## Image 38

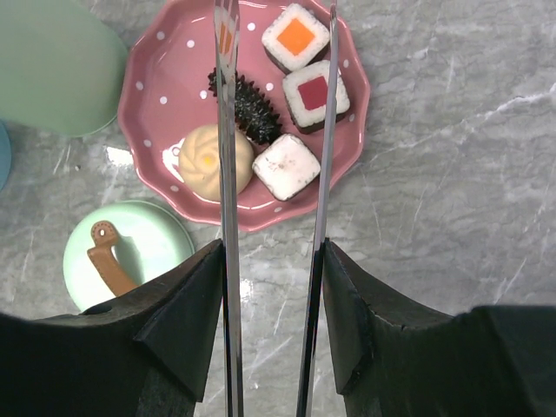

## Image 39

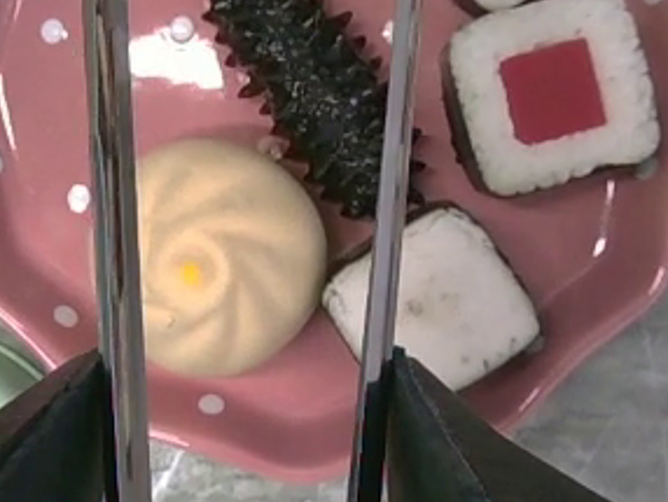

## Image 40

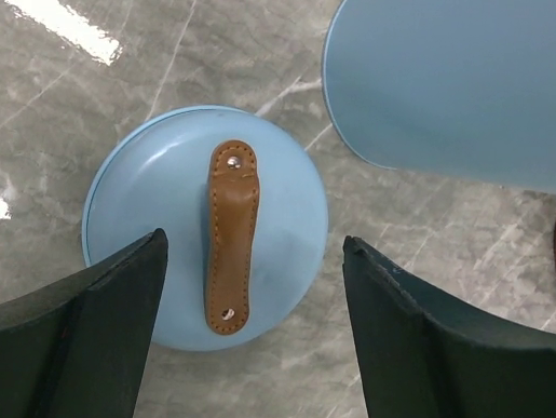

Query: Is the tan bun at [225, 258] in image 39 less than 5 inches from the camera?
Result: No
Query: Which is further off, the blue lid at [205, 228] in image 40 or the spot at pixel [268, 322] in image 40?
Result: The spot at pixel [268, 322] in image 40
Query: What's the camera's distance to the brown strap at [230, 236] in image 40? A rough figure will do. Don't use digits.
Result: Six inches
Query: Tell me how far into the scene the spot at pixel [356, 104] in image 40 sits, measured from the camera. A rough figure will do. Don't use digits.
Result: Eight inches
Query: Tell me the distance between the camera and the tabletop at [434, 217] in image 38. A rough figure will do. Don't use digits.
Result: Eleven inches
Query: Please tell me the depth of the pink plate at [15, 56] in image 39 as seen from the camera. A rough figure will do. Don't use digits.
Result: Nine inches
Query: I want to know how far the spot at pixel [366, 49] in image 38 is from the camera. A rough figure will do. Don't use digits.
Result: Eleven inches
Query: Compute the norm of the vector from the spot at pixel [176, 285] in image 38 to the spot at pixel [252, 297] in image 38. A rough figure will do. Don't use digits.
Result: Eight inches
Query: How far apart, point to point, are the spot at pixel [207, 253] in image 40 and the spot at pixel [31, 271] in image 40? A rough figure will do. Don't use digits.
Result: Three inches
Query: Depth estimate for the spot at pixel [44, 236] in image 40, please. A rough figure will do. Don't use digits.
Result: Seven inches
